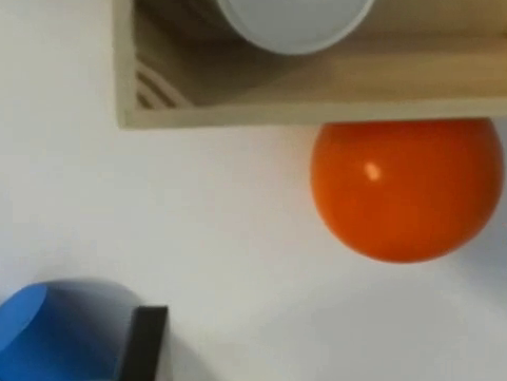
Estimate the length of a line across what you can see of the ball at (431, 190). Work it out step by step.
Actual span ≈ 4.9 cm
Endpoints: (312, 195), (502, 188)
Span in the image = √((502 - 312)² + (195 - 188)²) = 190 px
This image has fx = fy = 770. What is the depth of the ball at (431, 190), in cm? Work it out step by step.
Distance = focal length · actual span / span in the image = 770 · 4.9 / 190 = 19.9 cm
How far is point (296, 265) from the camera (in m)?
0.253
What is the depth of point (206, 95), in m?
0.161
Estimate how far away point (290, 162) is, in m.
0.235
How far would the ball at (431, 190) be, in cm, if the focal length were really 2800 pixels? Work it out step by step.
Distance = focal length · actual span / span in the image = 2800 · 4.9 / 190 = 72.2 cm
